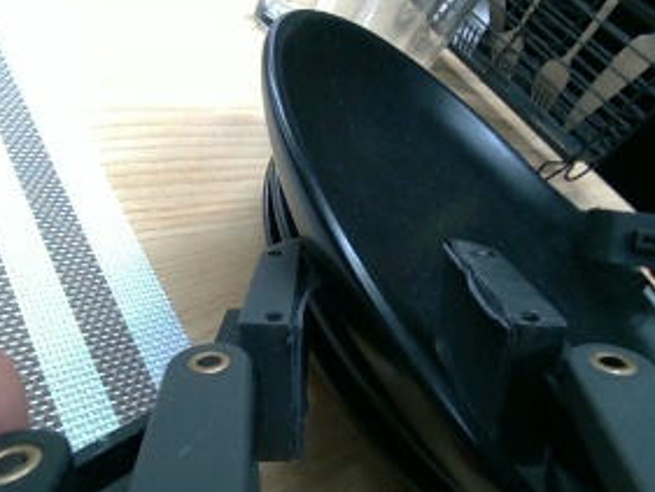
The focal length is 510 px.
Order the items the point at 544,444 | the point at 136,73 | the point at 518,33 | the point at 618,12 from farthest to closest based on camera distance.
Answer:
the point at 518,33
the point at 618,12
the point at 136,73
the point at 544,444

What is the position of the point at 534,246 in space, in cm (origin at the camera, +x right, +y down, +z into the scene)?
(9.5, 0.0, 22.9)

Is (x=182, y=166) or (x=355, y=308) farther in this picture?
(x=182, y=166)

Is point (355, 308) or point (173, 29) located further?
point (173, 29)

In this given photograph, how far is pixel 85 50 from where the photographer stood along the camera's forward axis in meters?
0.213

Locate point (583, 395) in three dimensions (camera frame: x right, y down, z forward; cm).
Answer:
(3.3, 1.9, 6.4)

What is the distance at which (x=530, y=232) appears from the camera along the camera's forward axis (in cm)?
23.3

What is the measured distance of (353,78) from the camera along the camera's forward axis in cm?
20.4

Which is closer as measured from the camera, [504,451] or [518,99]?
[504,451]

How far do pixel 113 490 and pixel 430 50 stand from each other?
31.5 cm

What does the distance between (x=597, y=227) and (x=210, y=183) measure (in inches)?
6.59

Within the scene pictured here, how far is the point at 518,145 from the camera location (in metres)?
0.435

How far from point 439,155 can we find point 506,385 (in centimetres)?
16.9

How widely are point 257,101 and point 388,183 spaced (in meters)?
0.099

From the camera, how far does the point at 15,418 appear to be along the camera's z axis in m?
0.063

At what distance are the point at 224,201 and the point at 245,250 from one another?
24mm

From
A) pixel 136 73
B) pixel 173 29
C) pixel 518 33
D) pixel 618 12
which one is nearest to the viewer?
pixel 136 73

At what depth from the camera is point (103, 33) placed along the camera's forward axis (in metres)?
0.229

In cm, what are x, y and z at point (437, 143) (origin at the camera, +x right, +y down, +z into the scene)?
(5.0, -4.7, 23.3)

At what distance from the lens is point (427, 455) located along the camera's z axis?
0.094 meters

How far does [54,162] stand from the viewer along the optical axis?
0.535ft

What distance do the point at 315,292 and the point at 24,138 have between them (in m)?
0.123

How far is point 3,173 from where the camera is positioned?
0.150 meters
